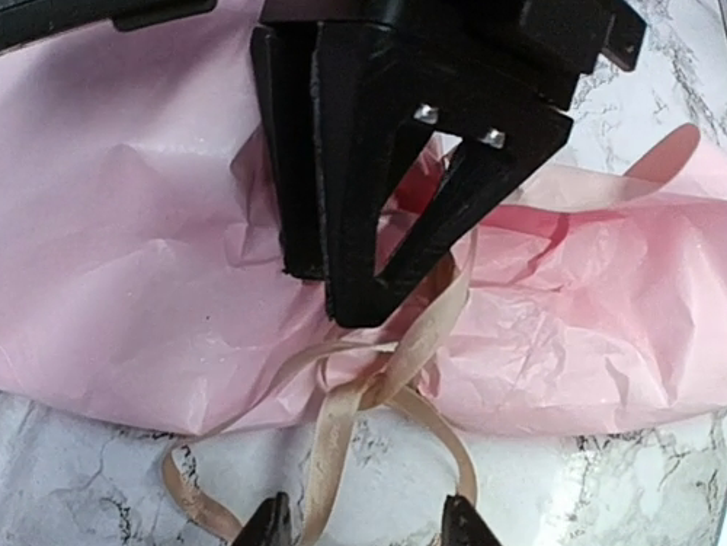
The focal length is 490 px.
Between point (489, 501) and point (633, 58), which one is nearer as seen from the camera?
point (633, 58)

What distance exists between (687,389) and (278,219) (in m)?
0.143

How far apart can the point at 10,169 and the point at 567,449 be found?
0.697 ft

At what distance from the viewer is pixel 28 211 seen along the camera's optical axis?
0.128m

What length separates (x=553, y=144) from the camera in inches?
4.47

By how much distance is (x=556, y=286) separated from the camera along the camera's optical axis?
0.156 m

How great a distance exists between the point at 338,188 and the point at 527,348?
0.082 metres

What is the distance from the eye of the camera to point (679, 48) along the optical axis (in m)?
0.287

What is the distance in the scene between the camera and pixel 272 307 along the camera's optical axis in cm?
15.6

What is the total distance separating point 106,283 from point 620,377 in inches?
6.53

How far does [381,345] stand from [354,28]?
91 mm

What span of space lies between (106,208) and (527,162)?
11.9 cm

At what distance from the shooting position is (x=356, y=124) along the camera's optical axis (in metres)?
0.090

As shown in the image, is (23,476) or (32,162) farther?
(23,476)

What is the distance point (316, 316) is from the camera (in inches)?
6.26

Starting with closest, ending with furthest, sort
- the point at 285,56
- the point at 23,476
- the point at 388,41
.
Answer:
the point at 388,41 < the point at 285,56 < the point at 23,476

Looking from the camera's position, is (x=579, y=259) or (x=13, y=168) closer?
(x=13, y=168)

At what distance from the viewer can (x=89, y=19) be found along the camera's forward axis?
0.227 feet

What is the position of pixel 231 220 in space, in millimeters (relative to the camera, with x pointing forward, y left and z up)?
(140, 39, 15)

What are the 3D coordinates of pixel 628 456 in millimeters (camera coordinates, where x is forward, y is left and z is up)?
(159, -100, -70)

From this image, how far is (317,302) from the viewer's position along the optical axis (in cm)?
16.0

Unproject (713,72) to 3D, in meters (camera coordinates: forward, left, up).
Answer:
(0.276, -0.257, 0.145)

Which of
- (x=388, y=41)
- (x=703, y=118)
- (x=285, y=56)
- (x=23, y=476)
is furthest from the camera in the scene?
(x=703, y=118)
